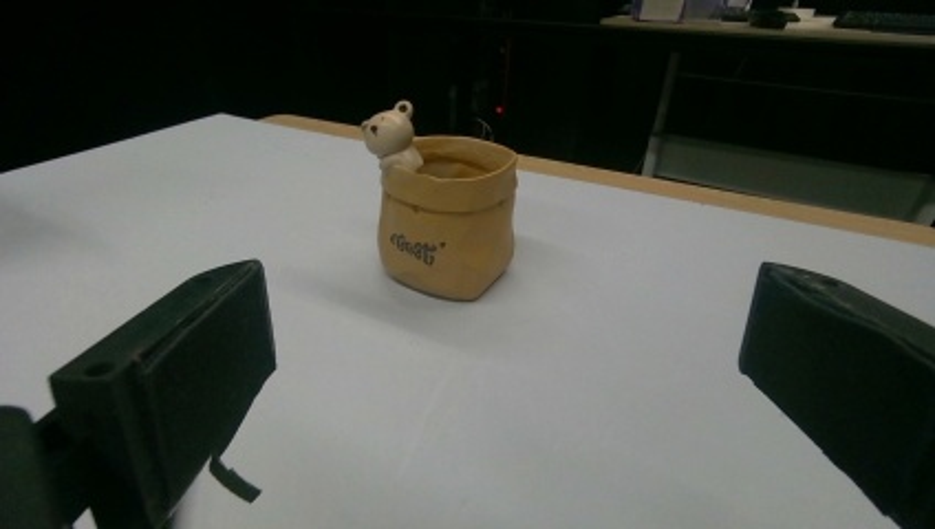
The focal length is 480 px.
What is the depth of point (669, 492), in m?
0.18
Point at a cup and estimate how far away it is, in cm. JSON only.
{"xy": [448, 221], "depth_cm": 25.3}
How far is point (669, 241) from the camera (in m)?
0.35
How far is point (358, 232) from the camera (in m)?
0.36
